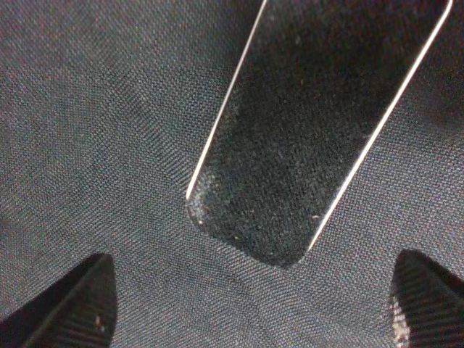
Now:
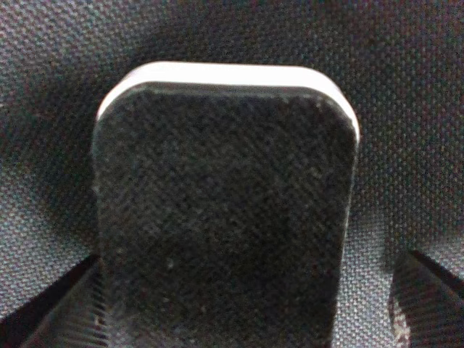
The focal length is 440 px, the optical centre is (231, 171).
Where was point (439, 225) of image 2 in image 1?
out of view
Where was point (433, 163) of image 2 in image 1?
out of view
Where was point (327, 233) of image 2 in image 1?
[403, 56]
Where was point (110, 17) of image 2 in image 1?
out of view
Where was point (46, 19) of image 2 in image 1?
out of view
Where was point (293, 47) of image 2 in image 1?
out of view
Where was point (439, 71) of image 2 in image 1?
out of view
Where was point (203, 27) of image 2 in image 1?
out of view
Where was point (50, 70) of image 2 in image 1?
out of view
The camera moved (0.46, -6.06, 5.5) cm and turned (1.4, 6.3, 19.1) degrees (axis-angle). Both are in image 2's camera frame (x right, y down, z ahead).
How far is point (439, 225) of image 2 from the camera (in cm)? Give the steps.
In image 1: out of view, so can't triangulate
Estimated depth ≈ 13.0 cm
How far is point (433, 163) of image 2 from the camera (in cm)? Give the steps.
In image 1: out of view, so can't triangulate
Estimated depth ≈ 12.4 cm
